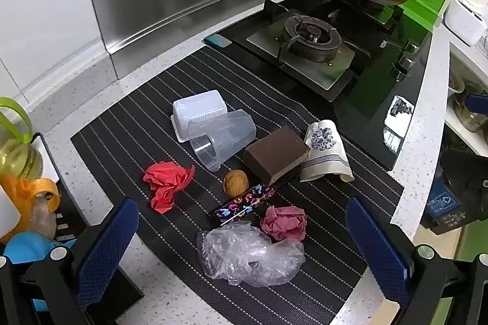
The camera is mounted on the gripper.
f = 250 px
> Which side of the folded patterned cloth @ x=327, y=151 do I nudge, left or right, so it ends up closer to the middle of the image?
right
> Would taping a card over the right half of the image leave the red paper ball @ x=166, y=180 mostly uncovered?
yes
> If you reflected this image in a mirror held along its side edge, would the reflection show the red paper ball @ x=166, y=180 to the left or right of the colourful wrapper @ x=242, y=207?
right
